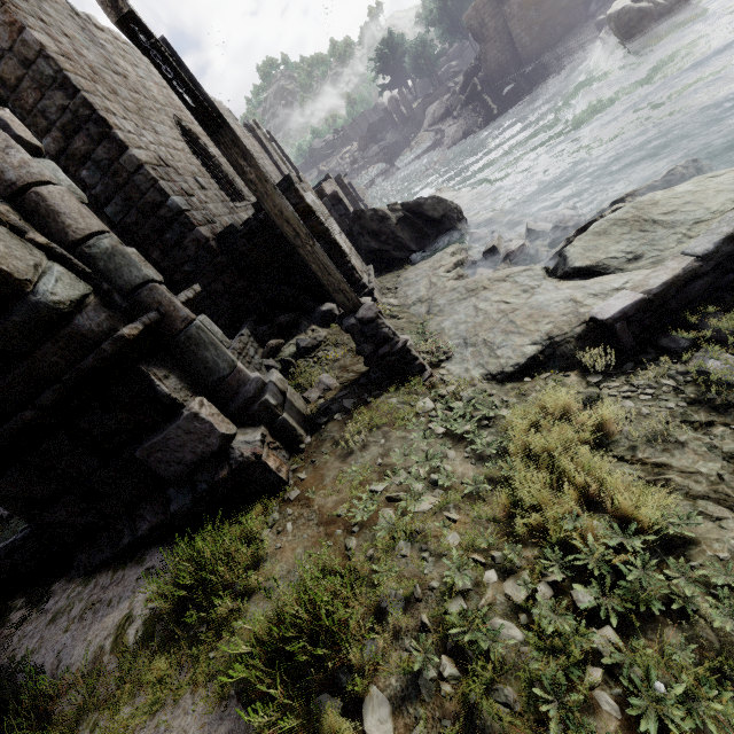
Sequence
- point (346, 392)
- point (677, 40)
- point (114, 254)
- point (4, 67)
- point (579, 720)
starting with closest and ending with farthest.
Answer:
1. point (579, 720)
2. point (114, 254)
3. point (346, 392)
4. point (4, 67)
5. point (677, 40)

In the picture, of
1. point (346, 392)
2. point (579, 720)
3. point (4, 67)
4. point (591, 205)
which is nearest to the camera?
point (579, 720)

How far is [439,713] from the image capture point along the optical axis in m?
2.16

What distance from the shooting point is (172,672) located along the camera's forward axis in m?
2.98

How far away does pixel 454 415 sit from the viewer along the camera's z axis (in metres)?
4.40

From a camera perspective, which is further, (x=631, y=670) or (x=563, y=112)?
(x=563, y=112)

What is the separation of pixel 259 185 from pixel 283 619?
4.50 m

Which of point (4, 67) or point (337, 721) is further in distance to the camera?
point (4, 67)

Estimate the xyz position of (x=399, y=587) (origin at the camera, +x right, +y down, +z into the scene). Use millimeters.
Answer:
(250, 1686, 2803)

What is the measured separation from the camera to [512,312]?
18.9 feet

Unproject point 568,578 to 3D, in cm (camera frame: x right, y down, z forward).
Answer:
(141, 148, 257)

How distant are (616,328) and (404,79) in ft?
300

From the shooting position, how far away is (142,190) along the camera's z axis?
7574 mm

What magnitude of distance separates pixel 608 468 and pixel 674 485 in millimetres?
572

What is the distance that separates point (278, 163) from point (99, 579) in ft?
85.3

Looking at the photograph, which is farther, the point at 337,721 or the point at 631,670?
the point at 337,721

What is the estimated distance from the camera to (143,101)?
409 inches

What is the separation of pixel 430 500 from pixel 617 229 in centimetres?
574

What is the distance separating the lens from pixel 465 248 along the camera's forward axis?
10.5 meters

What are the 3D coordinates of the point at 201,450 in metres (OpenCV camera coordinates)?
(-1.87, 0.94, 4.14)

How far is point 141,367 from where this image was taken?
377 centimetres

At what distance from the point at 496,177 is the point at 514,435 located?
19350mm

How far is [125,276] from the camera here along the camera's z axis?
4.04 metres
